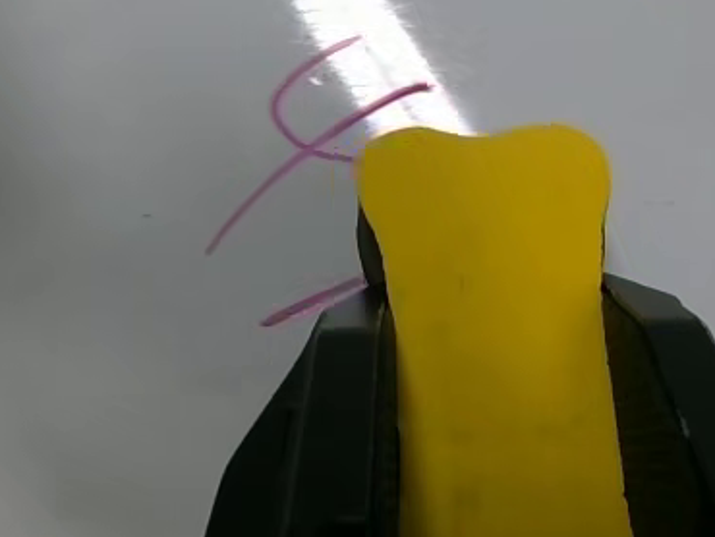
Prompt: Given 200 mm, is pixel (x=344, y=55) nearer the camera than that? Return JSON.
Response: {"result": true}

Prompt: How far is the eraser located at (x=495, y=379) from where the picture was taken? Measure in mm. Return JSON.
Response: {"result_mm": 85}

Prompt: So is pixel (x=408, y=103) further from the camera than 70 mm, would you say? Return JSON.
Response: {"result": true}

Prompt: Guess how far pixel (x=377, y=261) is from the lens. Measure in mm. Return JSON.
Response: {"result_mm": 99}

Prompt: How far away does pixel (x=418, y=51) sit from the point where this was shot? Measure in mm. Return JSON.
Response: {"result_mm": 143}

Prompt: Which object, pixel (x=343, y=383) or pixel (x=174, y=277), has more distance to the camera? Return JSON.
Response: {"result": "pixel (x=174, y=277)"}

